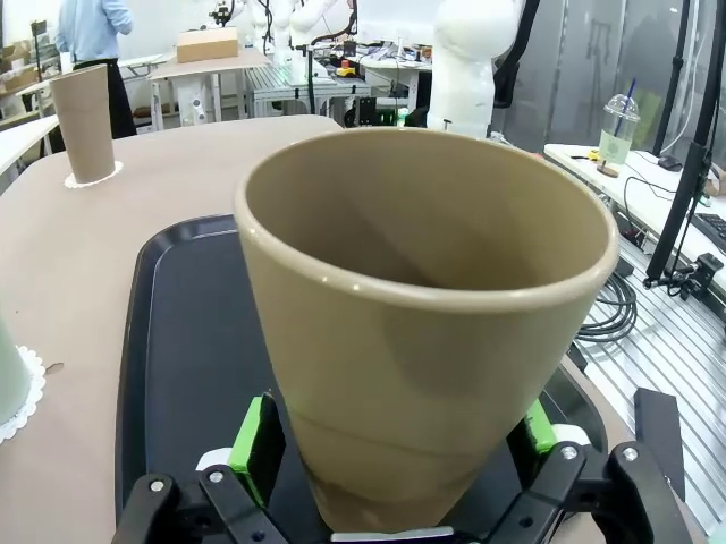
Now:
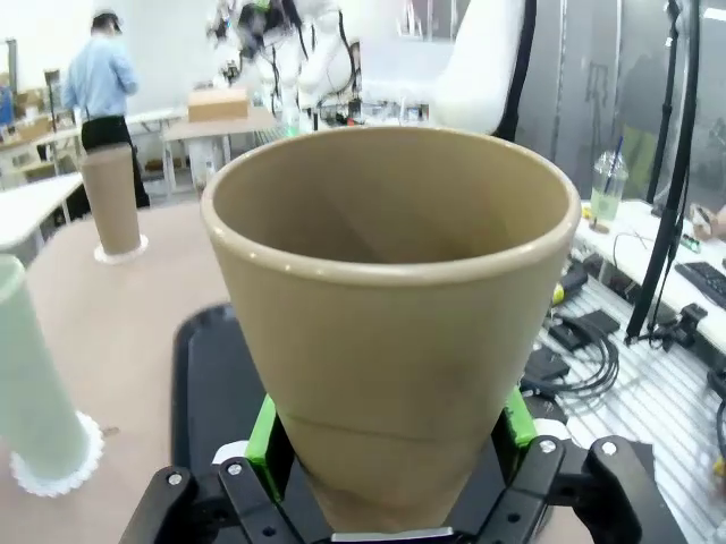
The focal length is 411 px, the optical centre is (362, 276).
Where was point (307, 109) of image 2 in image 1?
[301, 46]
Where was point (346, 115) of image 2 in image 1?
[340, 55]
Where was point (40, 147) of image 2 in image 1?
[25, 97]
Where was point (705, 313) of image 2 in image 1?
[720, 265]
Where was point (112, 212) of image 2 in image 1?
[84, 133]
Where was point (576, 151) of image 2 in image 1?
[576, 107]
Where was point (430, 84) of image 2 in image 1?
[429, 26]
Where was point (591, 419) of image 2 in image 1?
[609, 366]
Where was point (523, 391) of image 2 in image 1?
hidden
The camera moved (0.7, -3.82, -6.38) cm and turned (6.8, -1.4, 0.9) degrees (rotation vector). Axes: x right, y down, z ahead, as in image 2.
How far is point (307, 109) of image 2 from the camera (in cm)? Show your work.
Same point in image 1: (301, 46)
Lens distortion: too large to triangulate
Estimated depth ≈ 213.1 cm
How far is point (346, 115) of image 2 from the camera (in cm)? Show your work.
Same point in image 1: (340, 55)
Lens distortion: too large to triangulate
Estimated depth ≈ 235.2 cm
